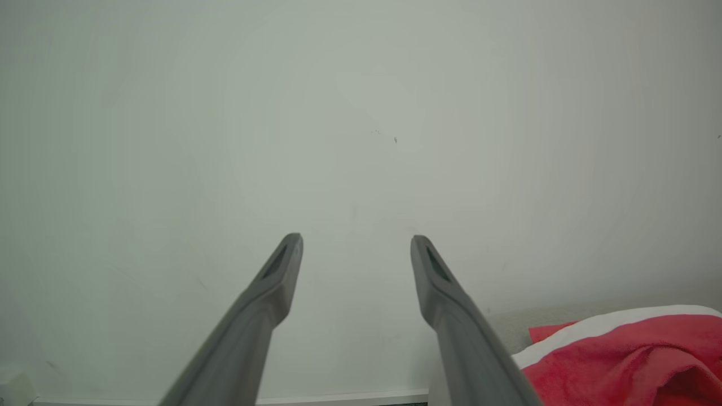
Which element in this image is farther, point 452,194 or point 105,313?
point 105,313

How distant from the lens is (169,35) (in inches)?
16.41

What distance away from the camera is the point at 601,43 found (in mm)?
391

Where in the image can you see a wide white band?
(613,321)

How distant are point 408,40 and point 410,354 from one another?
1.872 ft

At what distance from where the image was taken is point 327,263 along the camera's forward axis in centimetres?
51.8

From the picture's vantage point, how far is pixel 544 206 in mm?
469

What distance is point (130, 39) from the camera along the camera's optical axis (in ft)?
1.378

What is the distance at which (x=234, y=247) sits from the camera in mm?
516

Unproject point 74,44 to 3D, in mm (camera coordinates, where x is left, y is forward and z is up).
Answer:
(475, 424, 300)

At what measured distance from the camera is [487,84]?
1.375 ft

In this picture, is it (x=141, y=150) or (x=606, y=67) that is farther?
(x=141, y=150)

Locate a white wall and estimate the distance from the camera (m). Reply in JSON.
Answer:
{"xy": [338, 113], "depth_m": 0.442}

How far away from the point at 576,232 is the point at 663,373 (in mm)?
357

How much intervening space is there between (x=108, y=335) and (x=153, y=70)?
566mm

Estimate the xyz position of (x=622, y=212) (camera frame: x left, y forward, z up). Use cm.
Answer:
(-45.5, 46.3, 2.3)

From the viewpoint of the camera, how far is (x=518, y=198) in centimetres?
46.8

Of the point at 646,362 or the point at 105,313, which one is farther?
the point at 105,313

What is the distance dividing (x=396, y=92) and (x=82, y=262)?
69.5 centimetres
